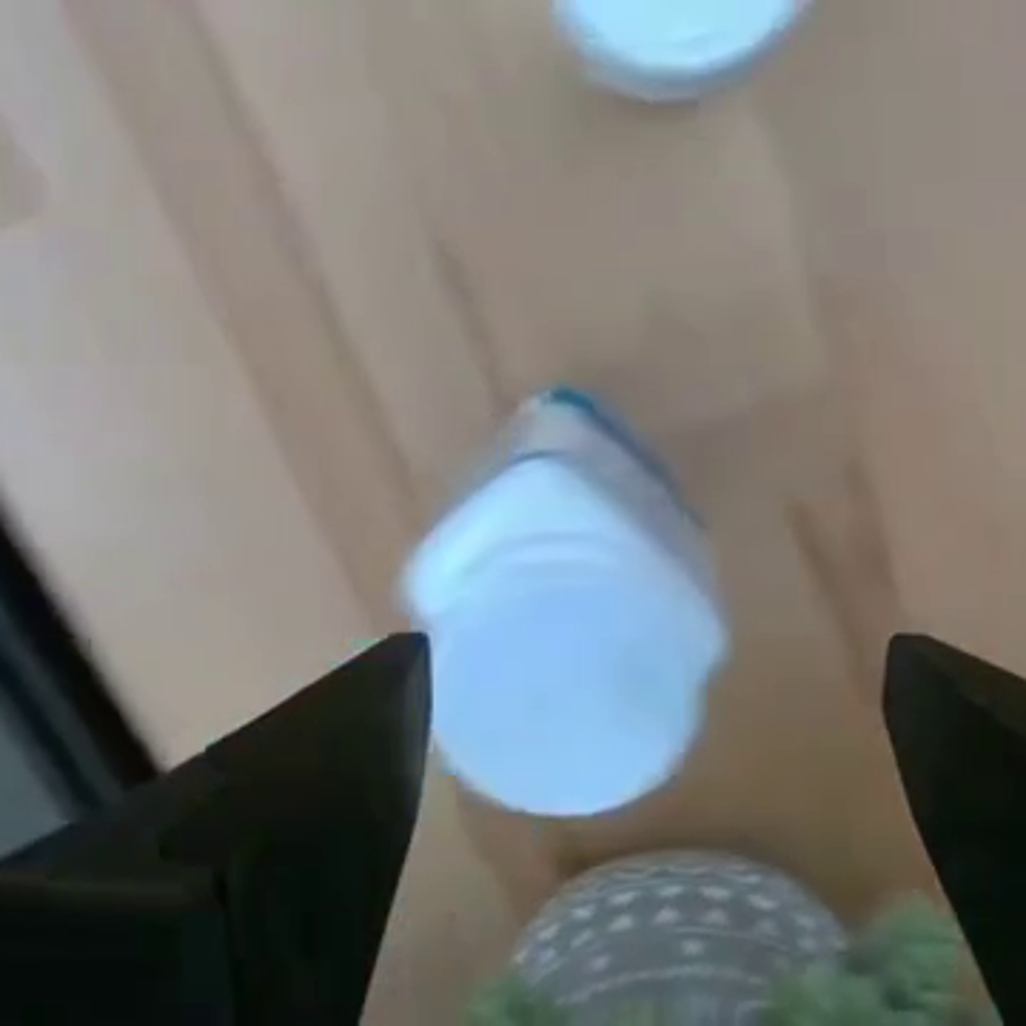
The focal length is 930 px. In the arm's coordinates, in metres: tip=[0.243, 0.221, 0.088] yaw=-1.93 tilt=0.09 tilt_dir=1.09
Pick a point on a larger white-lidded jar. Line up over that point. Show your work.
Larger white-lidded jar: at (557, 574)
Where the gripper would land: (686, 639)
Error right in the picture ≈ -0.016 m
Error up in the picture ≈ 0.008 m
Picture right, in the arm's axes = (cos(yaw), sin(yaw)) = (cos(-1.93), sin(-1.93)) = (-0.352, -0.936)
Picture up, in the arm's axes = (-sin(yaw), cos(yaw)) = (0.936, -0.352)
Move = error right × picture right + error up × picture up = -0.016 × (-0.352, -0.936) + 0.008 × (0.936, -0.352) = (0.013, 0.012) m
Goal = tip + move = (0.243, 0.221) + (0.013, 0.012) = (0.256, 0.233) m
Length of the move = √(0.013² + 0.012²) = 0.018 m
Already lined up (within 0.02 m)? 0.018 < 0.02, so yes
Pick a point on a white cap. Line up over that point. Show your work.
White cap: at (665, 47)
Where the gripper would land: (686, 639)
Error right in the picture ≈ -0.004 m
Error up in the picture ≈ 0.071 m
Picture right, in the arm's axes = (cos(yaw), sin(yaw)) = (cos(-1.93), sin(-1.93)) = (-0.352, -0.936)
Picture up, in the arm's axes = (-sin(yaw), cos(yaw)) = (0.936, -0.352)
Move = error right × picture right + error up × picture up = -0.004 × (-0.352, -0.936) + 0.071 × (0.936, -0.352) = (0.068, -0.021) m
Goal = tip + move = (0.243, 0.221) + (0.068, -0.021) = (0.311, 0.200) m
Length of the move = √(0.068² + (-0.021)²) = 0.071 m
Already lined up (within 0.02 m)? 0.071 ≥ 0.02, so no
